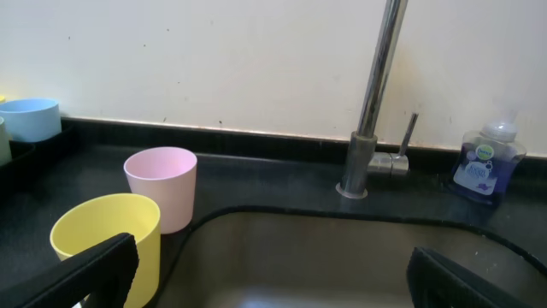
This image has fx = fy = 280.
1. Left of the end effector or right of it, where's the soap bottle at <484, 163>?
right
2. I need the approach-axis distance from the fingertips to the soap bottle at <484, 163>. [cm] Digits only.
28.4
